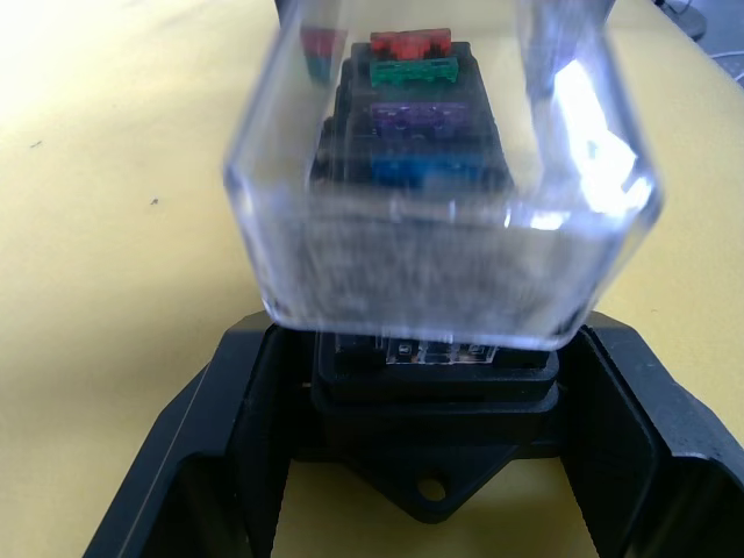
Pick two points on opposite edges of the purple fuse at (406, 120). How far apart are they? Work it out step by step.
Actual size ≈ 1.8 cm
Endpoints: (373, 120), (466, 120)
Size in the image = 466 − 373 = 93 px
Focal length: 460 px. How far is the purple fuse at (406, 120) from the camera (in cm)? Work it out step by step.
Depth = focal length × actual size / size in the image = 460 × 1.8 / 93 = 8.9 cm
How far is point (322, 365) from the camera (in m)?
0.069
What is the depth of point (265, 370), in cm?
6.7
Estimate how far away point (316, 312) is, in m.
0.062
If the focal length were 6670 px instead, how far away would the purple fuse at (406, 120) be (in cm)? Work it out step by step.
Depth = focal length × actual size / size in the image = 6670 × 1.8 / 93 = 129.1 cm
